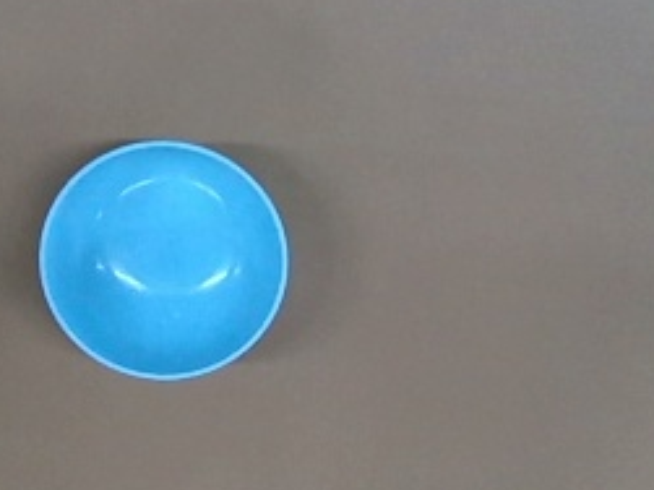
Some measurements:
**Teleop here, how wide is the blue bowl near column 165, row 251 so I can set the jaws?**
5.4 inches

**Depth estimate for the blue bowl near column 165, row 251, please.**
23.0 inches

